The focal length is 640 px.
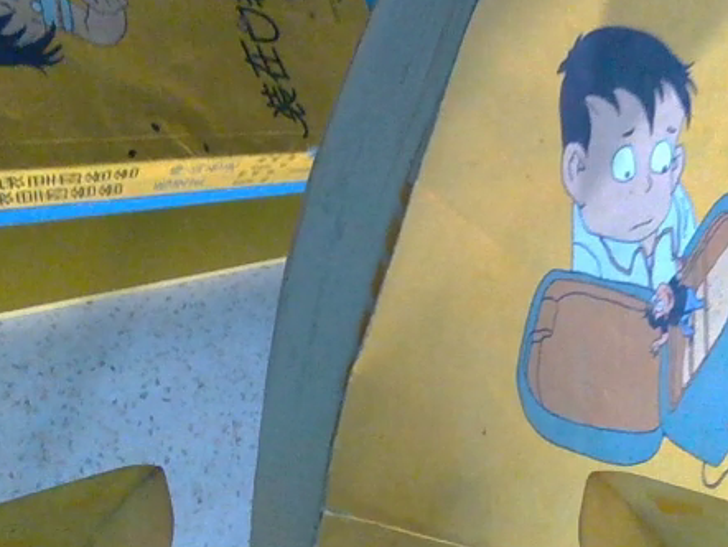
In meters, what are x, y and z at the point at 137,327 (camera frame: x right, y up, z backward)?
(-0.118, -0.028, -0.335)

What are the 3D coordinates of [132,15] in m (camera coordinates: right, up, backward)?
(-0.067, 0.075, -0.184)

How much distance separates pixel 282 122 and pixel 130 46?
0.051 meters

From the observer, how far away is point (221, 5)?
206mm

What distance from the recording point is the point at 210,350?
0.358 metres

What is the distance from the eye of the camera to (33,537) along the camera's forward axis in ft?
0.229

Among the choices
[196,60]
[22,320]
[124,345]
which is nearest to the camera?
[196,60]

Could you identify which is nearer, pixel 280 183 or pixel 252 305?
pixel 280 183

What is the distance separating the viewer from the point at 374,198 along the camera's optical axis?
89 mm

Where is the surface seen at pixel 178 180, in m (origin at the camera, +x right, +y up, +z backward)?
(-0.057, 0.029, -0.196)

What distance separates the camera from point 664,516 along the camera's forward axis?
0.074 meters

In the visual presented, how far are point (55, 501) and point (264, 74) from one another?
16.2cm

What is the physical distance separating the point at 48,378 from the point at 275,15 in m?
0.198

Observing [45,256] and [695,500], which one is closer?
[695,500]

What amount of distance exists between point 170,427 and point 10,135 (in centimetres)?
21.1

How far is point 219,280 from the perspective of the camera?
0.375 meters

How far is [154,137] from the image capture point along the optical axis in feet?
0.583

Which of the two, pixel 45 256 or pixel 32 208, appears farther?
pixel 45 256

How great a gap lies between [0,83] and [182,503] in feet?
0.766

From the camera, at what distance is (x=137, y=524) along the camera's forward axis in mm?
82

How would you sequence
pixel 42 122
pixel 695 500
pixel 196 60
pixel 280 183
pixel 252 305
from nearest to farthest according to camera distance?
pixel 695 500
pixel 42 122
pixel 196 60
pixel 280 183
pixel 252 305

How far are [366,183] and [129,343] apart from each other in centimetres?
27.4

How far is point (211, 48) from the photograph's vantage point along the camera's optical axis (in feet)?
0.653
